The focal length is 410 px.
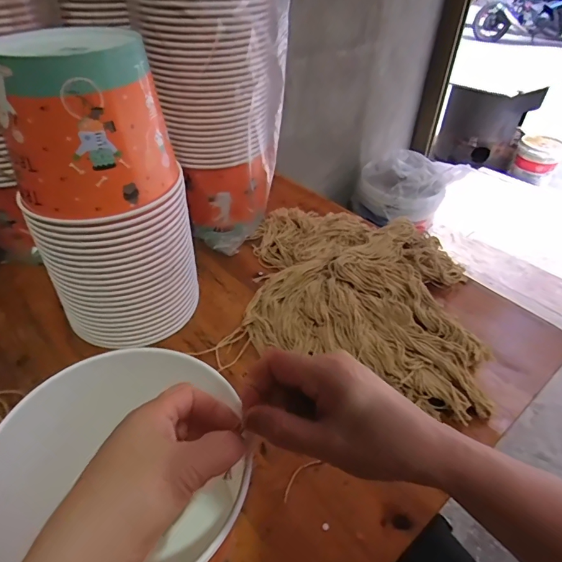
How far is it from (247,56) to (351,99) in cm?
113.3

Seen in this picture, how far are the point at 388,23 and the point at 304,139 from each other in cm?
47.7

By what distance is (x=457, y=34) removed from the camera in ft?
4.580

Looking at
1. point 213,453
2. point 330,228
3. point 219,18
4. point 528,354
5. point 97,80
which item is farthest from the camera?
point 330,228

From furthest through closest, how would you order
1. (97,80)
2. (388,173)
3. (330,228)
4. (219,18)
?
(388,173)
(330,228)
(219,18)
(97,80)

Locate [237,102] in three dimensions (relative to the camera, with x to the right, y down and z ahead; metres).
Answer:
(-0.055, -0.227, 0.508)

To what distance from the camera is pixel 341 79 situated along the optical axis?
1.447 m

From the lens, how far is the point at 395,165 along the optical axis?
1352mm

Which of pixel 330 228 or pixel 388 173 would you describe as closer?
pixel 330 228

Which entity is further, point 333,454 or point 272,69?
point 272,69

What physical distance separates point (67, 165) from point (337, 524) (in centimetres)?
37.9

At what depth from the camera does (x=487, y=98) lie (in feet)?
8.004

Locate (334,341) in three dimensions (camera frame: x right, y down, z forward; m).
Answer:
(0.058, 0.066, 0.449)

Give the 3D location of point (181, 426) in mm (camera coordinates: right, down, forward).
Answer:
(-64, 94, 262)

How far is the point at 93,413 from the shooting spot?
283 millimetres

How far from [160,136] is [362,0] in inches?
46.88

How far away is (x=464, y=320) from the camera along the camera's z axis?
20.72 inches

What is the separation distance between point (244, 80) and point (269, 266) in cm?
25.2

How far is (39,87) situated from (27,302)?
328 millimetres

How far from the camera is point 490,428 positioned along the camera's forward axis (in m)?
0.418

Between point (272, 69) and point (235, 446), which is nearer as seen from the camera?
point (235, 446)

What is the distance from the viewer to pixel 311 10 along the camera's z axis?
1283 millimetres

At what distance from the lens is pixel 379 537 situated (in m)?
0.346
